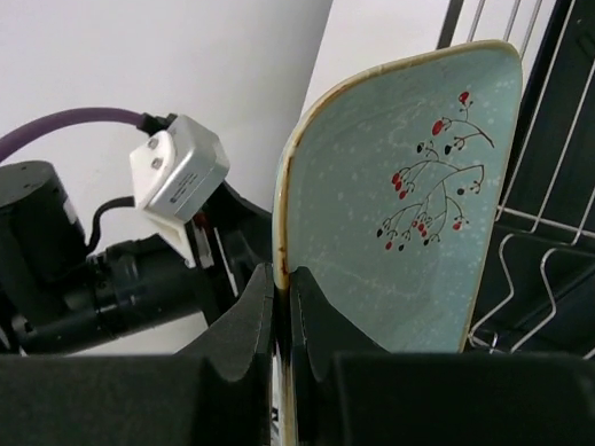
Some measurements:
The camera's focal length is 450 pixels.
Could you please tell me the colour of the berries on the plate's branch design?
Red and dark brown
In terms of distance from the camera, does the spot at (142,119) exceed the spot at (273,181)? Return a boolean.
false
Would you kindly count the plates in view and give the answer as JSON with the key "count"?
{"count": 1}
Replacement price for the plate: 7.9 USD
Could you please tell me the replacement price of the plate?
The replacement price of the plate is 7.9 USD.
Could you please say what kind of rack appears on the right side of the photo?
A metal wire rack
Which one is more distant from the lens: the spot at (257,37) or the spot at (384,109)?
spot at (257,37)
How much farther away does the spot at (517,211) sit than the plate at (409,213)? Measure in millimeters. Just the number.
204
